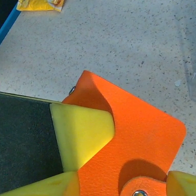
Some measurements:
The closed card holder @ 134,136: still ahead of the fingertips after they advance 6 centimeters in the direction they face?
nope
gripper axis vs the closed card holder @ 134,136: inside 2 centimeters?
yep
